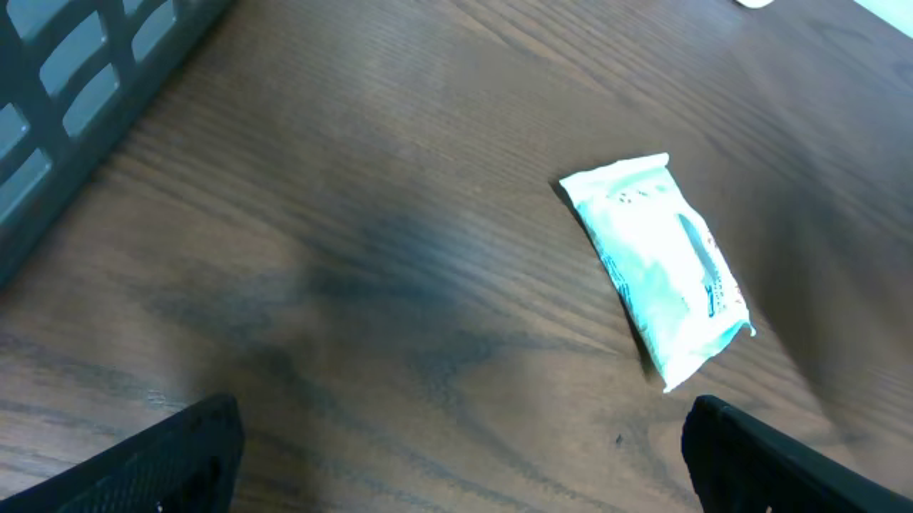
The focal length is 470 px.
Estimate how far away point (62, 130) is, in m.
0.147
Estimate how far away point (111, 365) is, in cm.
15.8
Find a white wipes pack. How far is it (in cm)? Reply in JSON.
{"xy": [658, 250], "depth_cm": 24.5}
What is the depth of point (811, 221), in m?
0.357
